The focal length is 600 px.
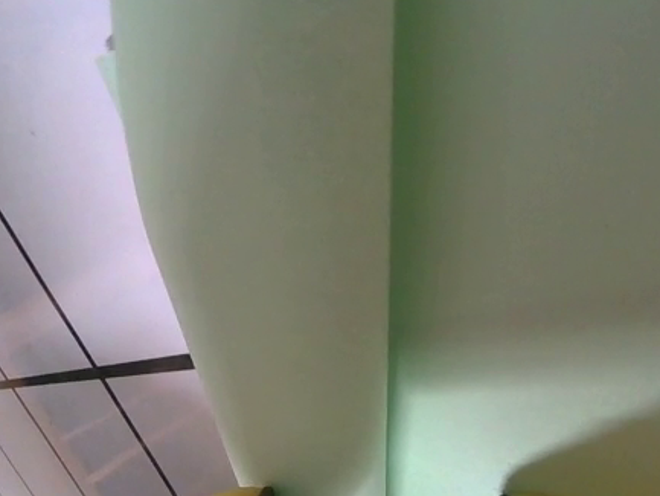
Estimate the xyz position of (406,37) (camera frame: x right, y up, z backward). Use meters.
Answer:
(0.008, 0.022, -0.063)

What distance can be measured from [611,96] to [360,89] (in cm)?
2.5

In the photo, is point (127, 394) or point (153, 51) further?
point (127, 394)

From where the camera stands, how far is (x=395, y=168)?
71 millimetres

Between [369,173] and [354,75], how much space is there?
0.037 ft

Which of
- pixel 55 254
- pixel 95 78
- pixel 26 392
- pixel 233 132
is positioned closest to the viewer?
pixel 233 132

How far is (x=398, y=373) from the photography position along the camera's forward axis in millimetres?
87

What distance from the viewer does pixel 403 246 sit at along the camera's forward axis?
7.6 cm

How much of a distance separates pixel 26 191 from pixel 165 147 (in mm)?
85

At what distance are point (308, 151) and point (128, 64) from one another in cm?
2.9

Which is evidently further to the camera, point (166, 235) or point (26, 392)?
point (26, 392)

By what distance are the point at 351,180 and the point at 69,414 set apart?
18.1 centimetres

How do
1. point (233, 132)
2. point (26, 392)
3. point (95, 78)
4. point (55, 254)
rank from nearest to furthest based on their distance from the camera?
1. point (233, 132)
2. point (95, 78)
3. point (55, 254)
4. point (26, 392)

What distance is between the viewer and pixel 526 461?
78 millimetres

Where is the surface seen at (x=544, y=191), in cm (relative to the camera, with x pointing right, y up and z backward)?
(2.2, 0.6, -6.1)

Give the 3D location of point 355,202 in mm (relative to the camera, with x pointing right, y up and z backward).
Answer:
(3, 5, -71)

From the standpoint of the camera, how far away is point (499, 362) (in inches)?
2.92

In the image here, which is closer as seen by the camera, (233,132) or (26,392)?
(233,132)

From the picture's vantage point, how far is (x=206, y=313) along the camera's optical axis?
8.7 cm

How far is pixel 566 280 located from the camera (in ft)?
0.21

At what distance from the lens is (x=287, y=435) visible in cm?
8.7

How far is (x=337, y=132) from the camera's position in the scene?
0.221 feet

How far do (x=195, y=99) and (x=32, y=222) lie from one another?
10.0 centimetres
